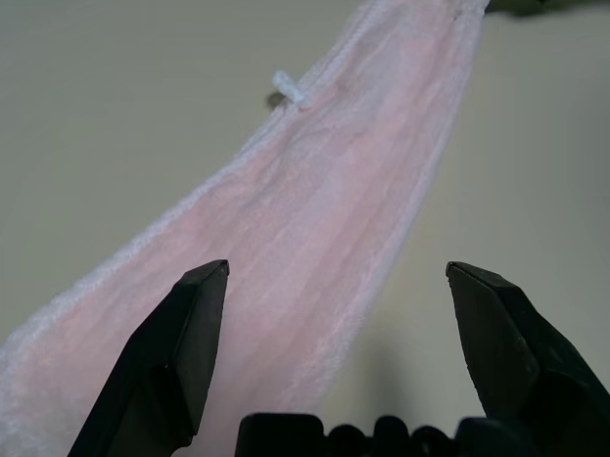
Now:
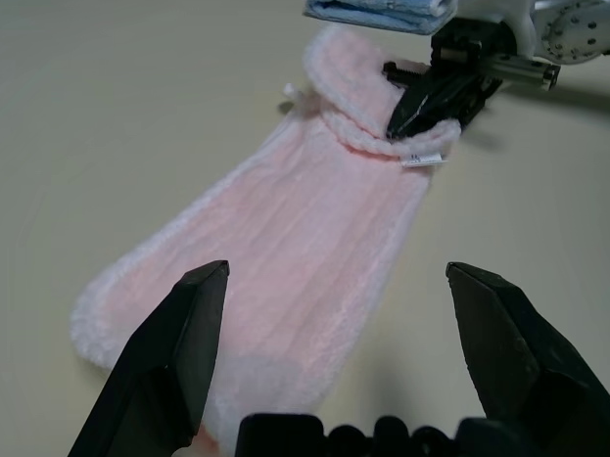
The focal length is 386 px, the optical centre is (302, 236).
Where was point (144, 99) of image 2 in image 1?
[162, 51]
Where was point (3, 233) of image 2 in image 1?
[45, 186]
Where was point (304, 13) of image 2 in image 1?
out of view
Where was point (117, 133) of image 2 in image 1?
[139, 86]
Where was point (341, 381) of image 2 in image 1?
[383, 312]
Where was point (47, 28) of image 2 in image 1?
out of view
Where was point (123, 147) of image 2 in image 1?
[148, 100]
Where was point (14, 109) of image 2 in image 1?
[31, 63]
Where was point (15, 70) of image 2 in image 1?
[24, 23]
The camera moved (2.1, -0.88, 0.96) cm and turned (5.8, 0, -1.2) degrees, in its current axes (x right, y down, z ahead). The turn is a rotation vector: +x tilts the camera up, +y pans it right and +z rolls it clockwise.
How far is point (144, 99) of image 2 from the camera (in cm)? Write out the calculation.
Match in image 1: (162, 51)
Lens distortion: small
With the camera's turn undone = (162, 51) rotated by (-5.8, 0, 1.2) degrees = (171, 94)
Parallax in x = 171 − 144 = 27 px
Pixels from centre = 171 − 302 = -131 px
Depth = (focal length × move right − pixels from centre × move ahead) ÷ parallax = (386 × 2.1 − (-131) × 0.96) ÷ 27 = (810.6 − (-125.76)) ÷ 27 = 936.36 ÷ 27 = 34.7 cm
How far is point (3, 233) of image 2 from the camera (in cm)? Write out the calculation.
Match in image 1: (45, 186)
Lens distortion: small
With the camera's turn undone = (45, 186) rotated by (-5.8, 0, 1.2) degrees = (48, 220)
Parallax in x = 48 − 3 = 45 px
Pixels from centre = 48 − 302 = -254 px
Depth = (focal length × move right − pixels from centre × move ahead) ÷ parallax = (386 × 2.1 − (-254) × 0.96) ÷ 45 = (810.6 − (-243.84)) ÷ 45 = 1054.44 ÷ 45 = 23.4 cm
